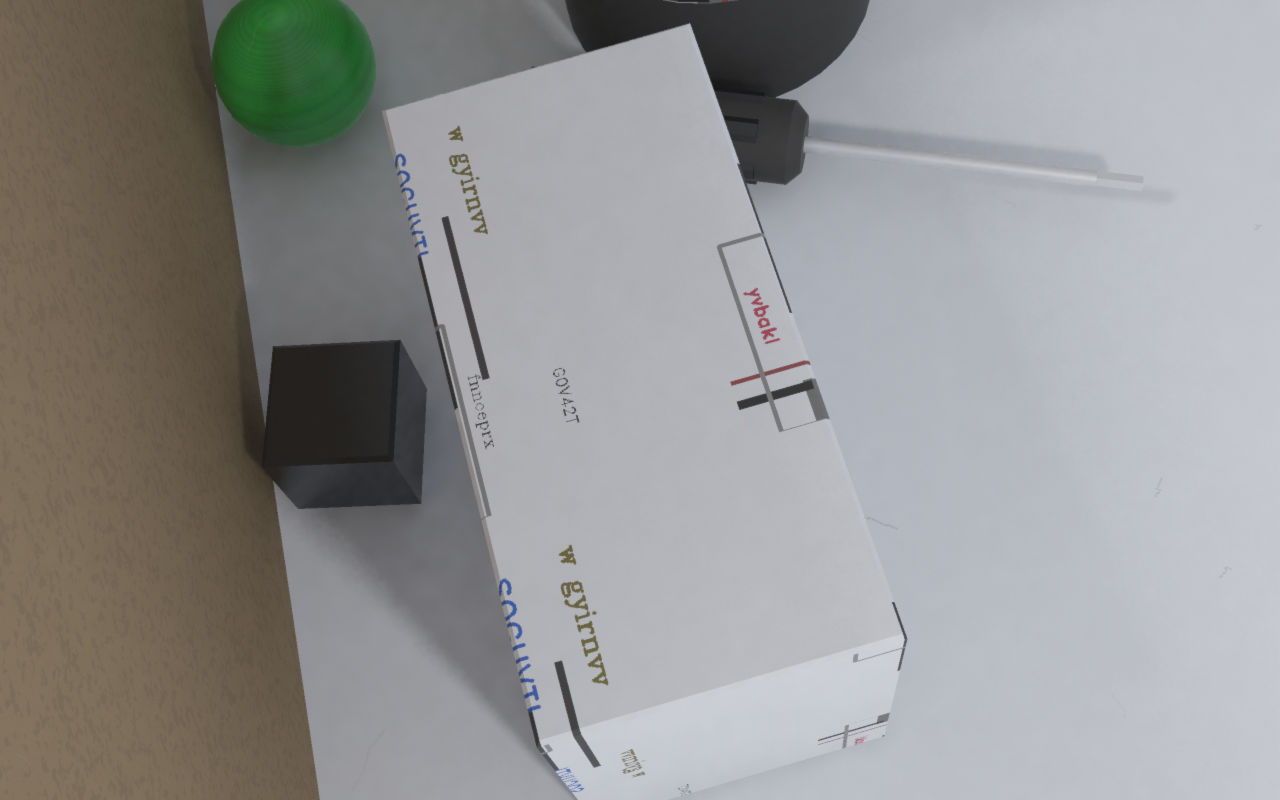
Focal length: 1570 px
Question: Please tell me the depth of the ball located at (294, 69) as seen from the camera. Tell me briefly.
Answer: Depth: 0.35 meters.

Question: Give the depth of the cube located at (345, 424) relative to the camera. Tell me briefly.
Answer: I'd say 0.32 meters.

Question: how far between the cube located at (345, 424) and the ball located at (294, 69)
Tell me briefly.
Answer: I'd say 0.09 meters.

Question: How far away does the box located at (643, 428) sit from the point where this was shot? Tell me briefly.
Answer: Depth: 0.26 meters.

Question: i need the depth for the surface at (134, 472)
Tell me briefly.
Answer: 0.25 meters from the camera.

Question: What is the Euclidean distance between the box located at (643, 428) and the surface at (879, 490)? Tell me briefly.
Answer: Somewhere around 0.09 meters.

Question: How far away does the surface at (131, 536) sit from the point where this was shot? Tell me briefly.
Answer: Estimated at 0.24 meters.

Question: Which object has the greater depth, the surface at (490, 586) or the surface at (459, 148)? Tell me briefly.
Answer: It's the surface at (490, 586).

